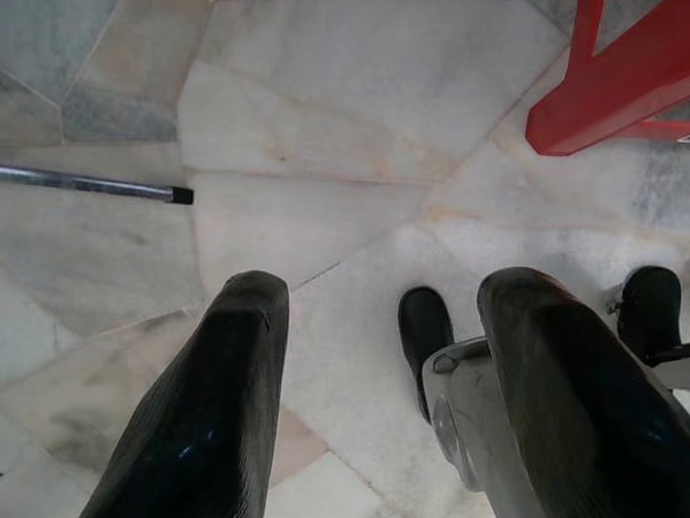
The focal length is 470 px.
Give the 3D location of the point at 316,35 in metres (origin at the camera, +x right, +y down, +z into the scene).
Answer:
(-0.039, -0.304, 0.636)

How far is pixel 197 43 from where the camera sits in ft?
2.122

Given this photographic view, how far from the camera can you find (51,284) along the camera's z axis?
2.221 ft

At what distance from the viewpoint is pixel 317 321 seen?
2.146 ft

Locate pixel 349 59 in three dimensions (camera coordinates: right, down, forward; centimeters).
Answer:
(0.7, -27.1, 63.6)

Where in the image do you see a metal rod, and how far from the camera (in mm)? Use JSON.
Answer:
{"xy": [78, 183], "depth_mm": 627}

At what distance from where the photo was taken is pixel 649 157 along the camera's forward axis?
61.2 centimetres

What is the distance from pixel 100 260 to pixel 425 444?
523 mm

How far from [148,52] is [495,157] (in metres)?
0.498

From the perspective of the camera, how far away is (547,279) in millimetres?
90

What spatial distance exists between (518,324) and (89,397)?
747 mm

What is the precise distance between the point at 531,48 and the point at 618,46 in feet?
0.694

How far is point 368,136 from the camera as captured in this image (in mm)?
640

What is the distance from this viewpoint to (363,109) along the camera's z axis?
0.638m

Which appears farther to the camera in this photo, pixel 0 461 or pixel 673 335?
pixel 0 461

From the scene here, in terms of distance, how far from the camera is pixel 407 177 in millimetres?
639
